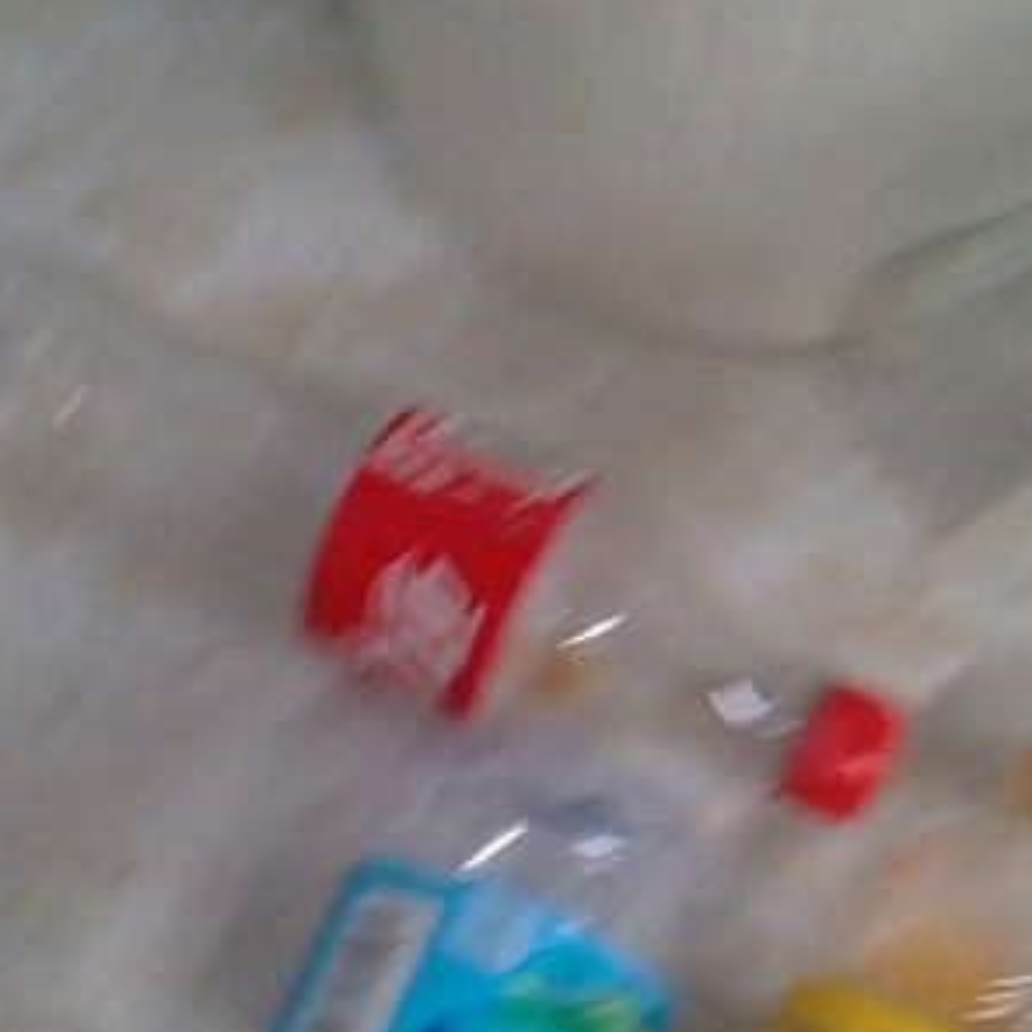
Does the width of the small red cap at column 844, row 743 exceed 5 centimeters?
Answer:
no
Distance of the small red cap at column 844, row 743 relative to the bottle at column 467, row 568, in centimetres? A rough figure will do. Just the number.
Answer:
9
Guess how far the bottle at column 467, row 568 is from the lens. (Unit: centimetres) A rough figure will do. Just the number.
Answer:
29
